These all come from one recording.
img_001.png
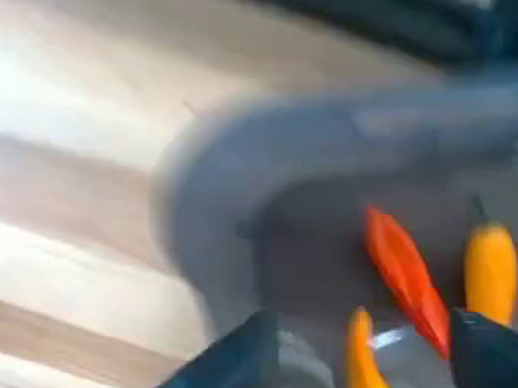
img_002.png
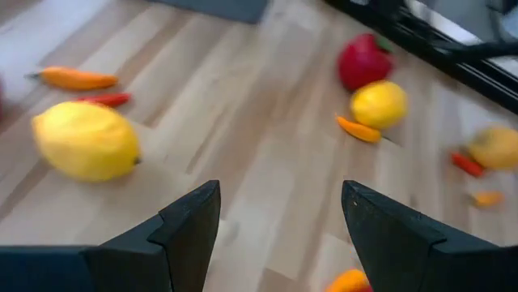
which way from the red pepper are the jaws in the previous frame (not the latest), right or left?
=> left
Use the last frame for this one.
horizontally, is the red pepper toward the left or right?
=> right
